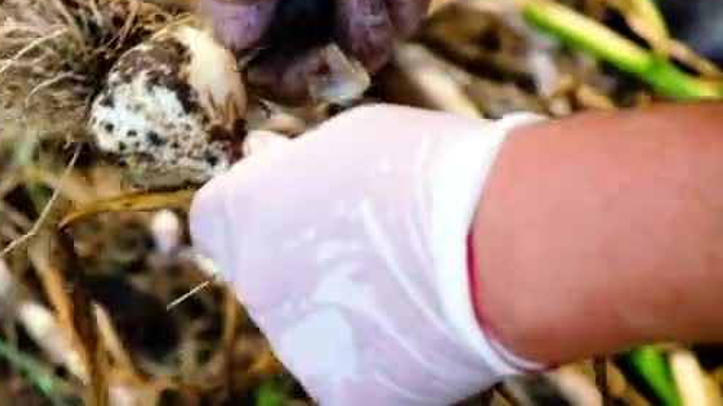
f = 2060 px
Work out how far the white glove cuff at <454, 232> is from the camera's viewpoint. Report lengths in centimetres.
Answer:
62.7 cm
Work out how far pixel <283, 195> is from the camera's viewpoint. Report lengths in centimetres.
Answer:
67.4 cm
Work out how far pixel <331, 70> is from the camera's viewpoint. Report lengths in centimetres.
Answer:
70.5 cm
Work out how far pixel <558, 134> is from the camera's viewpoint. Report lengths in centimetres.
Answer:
61.2 cm
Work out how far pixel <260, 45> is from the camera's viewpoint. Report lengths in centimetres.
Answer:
72.0 cm
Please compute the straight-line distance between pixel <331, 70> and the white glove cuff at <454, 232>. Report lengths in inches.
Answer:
4.0 in
